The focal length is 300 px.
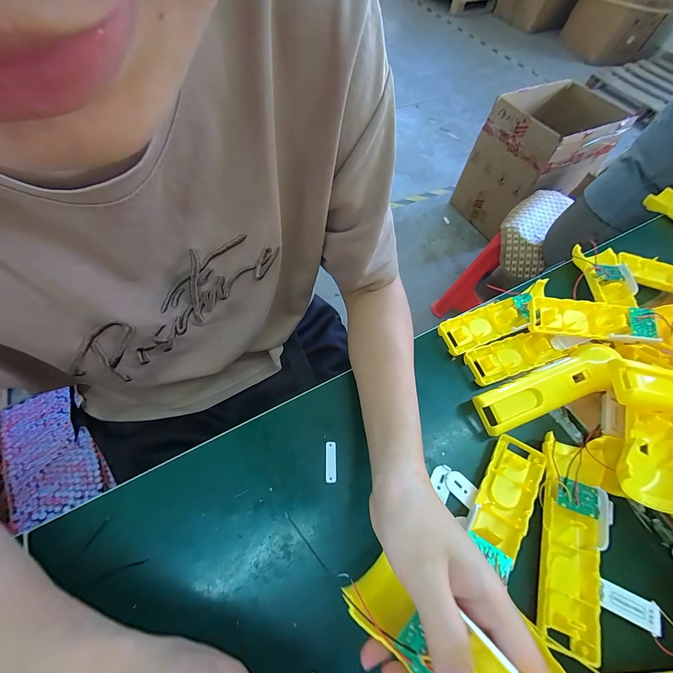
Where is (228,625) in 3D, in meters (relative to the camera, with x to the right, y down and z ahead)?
(-0.083, 0.224, 0.230)

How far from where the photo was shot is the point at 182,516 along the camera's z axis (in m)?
0.265

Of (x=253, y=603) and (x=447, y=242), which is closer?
(x=253, y=603)

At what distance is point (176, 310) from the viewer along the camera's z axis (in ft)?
0.880

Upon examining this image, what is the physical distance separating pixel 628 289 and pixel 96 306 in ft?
1.884

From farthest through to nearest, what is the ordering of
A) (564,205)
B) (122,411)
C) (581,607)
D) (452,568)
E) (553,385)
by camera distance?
1. (564,205)
2. (122,411)
3. (553,385)
4. (581,607)
5. (452,568)

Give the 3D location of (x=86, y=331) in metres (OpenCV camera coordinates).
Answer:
(-0.188, -0.004, 0.224)

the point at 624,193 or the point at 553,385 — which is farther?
the point at 624,193

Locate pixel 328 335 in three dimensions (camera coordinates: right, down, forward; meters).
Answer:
(-0.013, -0.001, 0.464)

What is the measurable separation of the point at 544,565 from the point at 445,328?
0.764 feet

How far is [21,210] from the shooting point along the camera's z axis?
0.157 meters

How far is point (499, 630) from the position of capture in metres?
0.155

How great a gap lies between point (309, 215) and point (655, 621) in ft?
1.414

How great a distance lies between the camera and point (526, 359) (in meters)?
0.347

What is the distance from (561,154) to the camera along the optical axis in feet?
3.816

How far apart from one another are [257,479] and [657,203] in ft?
2.463

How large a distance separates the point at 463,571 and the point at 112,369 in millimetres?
306

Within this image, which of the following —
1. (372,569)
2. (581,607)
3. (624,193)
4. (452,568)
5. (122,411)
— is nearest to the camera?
(452,568)

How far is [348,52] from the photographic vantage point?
0.565ft

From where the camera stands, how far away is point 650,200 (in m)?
0.509

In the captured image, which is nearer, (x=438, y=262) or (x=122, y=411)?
(x=122, y=411)

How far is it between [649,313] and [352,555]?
0.408 metres

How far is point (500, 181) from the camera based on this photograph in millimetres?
1357
